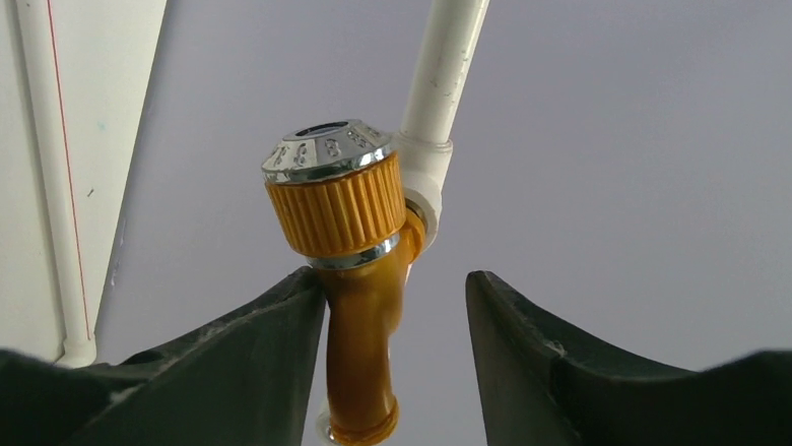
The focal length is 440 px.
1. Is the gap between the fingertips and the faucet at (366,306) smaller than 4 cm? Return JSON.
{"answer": true}
